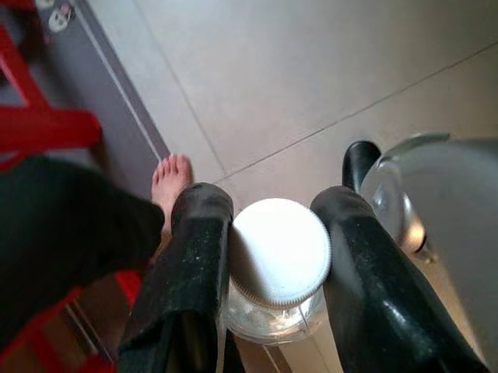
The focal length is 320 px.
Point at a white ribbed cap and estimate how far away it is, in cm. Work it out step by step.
Location: (278, 254)
Endpoints: (280, 199), (280, 308)
Apparent size = 308 - 199 = 109 px
Actual size ≈ 2.7 cm
Depth = focal length · actual size / apparent size = 320 · 2.7 / 109 = 7.9 cm
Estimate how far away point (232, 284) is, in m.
0.080
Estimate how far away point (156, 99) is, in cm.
66.6
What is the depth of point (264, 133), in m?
0.632
